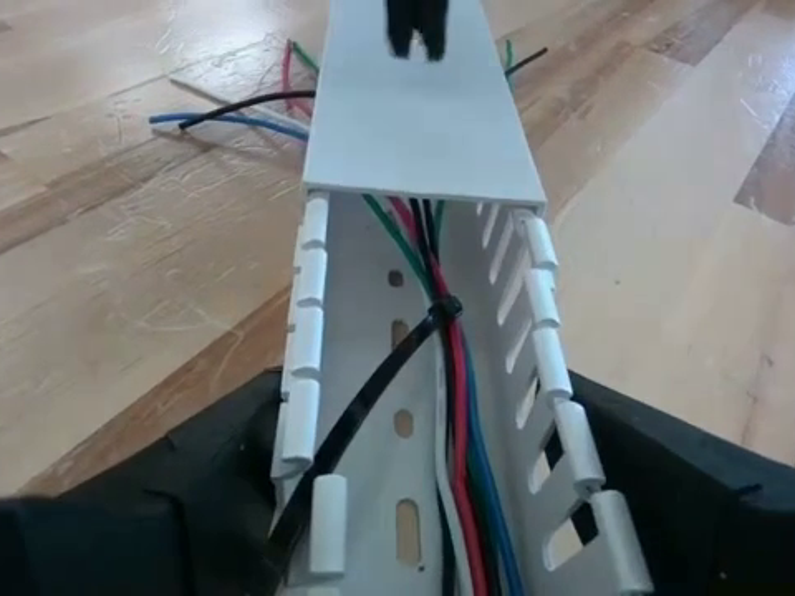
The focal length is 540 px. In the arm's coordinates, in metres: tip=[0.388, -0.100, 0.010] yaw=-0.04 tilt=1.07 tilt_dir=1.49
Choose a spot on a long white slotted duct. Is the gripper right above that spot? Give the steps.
Long white slotted duct: pixel (409, 495)
Going straight down, the gripper lands at: (411, 432)
Gap right in the picture ≈ 0.000 m
Gap up in the picture ≈ -0.014 m
Picture right, in the arm's axes = (cos(yaw), sin(yaw)) = (cos(-0.04), sin(-0.04)) = (0.999, -0.040)
Picture up, in the arm's axes = (-sin(yaw), cos(yaw)) = (0.040, 0.999)
Move = gap right * picture right + gap up * picture up = 0.000 * (0.999, -0.040) + (-0.014) * (0.040, 0.999) = (-0.001, -0.014) m
Target = tip + move = (0.388, -0.100) + (-0.001, -0.014) = (0.387, -0.114) m
Distance to move = sqrt((-0.001)^2 + (-0.014)^2) = 0.014 m
Lined up (within 0.02 m)? 0.014 < 0.02, so yes
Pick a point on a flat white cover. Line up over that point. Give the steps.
Flat white cover: pixel (409, 123)
Going straight down, the gripper lands at: (411, 432)
Gap right in the picture ≈ -0.004 m
Gap up in the picture ≈ 0.052 m
Picture right, in the arm's axes = (cos(yaw), sin(yaw)) = (cos(-0.04), sin(-0.04)) = (0.999, -0.040)
Picture up, in the arm's axes = (-sin(yaw), cos(yaw)) = (0.040, 0.999)
Move = gap right * picture right + gap up * picture up = -0.004 * (0.999, -0.040) + 0.052 * (0.040, 0.999) = (-0.002, 0.052) m
Target = tip + move = (0.388, -0.100) + (-0.002, 0.052) = (0.386, -0.048) m
Distance to move = sqrt((-0.002)^2 + 0.052^2) = 0.052 m
Already lined up (within 0.02 m)? 0.052 >= 0.02, so no
